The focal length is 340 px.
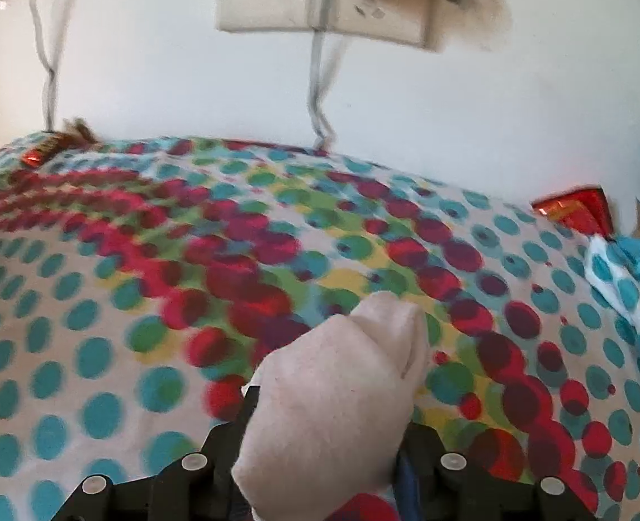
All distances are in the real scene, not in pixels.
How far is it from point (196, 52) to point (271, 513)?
1.006ft

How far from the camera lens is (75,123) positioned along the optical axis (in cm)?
28.3

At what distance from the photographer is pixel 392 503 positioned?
10.8cm

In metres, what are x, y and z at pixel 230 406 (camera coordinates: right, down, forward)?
(-0.039, 0.062, 0.136)

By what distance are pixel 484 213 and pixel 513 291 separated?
0.085 metres

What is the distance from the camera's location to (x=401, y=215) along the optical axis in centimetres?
24.4

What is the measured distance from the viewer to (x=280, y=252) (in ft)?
0.681

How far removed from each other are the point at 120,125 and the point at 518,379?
388mm

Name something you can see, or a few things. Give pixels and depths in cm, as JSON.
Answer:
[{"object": "folded white sock", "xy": [336, 405], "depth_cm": 7.5}, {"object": "polka-dot cloth", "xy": [101, 377], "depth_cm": 13.8}]

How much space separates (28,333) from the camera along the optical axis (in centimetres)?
15.0

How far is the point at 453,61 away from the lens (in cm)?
22.2

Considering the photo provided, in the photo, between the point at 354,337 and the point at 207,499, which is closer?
the point at 207,499

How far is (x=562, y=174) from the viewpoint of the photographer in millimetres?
261

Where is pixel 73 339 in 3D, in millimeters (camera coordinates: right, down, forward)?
(-137, 38, 151)

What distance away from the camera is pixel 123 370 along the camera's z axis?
143 millimetres

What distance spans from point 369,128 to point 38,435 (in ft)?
1.014

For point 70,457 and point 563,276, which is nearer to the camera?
point 70,457

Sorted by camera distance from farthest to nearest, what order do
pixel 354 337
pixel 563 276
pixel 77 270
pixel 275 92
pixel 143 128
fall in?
pixel 143 128
pixel 275 92
pixel 563 276
pixel 77 270
pixel 354 337
